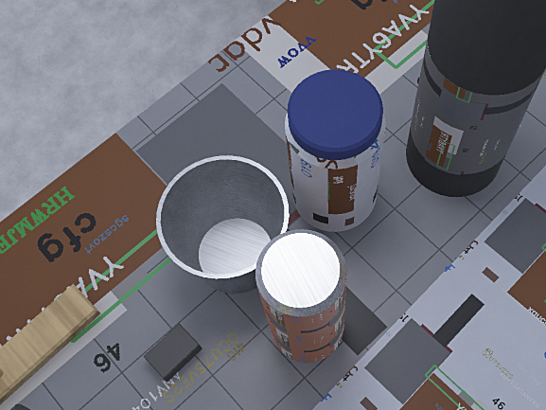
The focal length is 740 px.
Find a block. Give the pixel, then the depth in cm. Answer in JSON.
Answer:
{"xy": [172, 352], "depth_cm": 53.3}

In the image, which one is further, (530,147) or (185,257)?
(530,147)

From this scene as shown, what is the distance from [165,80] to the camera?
1.687 m

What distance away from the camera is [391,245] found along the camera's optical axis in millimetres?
567

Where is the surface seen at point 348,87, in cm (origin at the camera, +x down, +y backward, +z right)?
(-7.5, -47.0, 4.8)

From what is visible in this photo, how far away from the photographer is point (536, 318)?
1.759 ft

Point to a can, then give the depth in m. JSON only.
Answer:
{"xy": [303, 294], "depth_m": 0.418}

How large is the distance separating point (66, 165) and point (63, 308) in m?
1.115

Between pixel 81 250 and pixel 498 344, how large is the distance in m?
0.324

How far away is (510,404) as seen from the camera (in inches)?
20.21

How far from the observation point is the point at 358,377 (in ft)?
1.736

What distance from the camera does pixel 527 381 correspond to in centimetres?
51.9

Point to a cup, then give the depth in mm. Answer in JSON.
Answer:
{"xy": [221, 220], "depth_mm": 580}

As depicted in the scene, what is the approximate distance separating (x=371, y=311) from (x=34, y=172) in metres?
1.229

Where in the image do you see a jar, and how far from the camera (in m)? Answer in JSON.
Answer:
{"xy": [335, 148], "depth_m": 0.454}

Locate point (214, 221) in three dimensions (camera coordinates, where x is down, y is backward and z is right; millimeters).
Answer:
(13, -576, -46)

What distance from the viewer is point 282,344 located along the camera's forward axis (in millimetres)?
503

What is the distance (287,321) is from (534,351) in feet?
0.676

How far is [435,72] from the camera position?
45.7 cm

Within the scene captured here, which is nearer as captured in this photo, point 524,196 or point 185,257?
point 185,257
